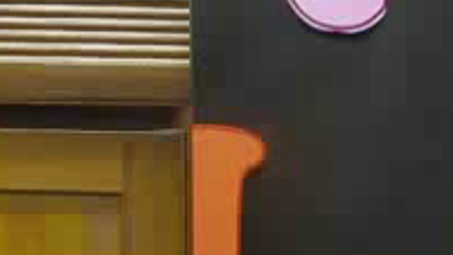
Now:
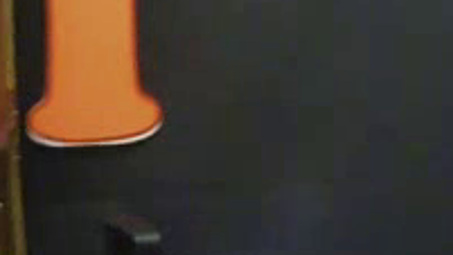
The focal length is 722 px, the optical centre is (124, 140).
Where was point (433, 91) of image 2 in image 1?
out of view
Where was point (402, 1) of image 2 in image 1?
out of view
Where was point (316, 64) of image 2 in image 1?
out of view
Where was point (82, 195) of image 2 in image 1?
out of view
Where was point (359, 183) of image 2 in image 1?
out of view
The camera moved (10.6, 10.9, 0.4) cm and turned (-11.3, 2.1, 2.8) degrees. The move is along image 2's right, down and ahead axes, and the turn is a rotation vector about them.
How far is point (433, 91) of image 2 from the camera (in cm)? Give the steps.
In image 1: out of view, so can't triangulate
Estimated depth ≈ 98.8 cm
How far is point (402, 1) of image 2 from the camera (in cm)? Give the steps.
In image 1: out of view, so can't triangulate
Estimated depth ≈ 98.9 cm
